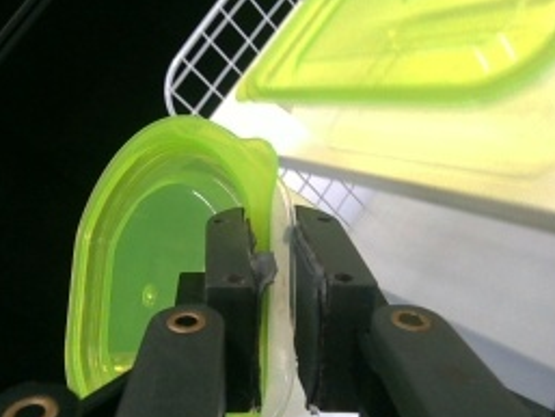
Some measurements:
The camera depth at pixel column 31, row 236 is 1.11 m.
Between pixel column 74, row 221 and pixel column 374, row 253, the more distant from the lens is pixel column 74, row 221.
Pixel column 169, row 24 is at a depth of 1.19 m.
Of pixel column 540, row 314 and pixel column 44, row 303, the shallower in depth is pixel column 540, row 314.
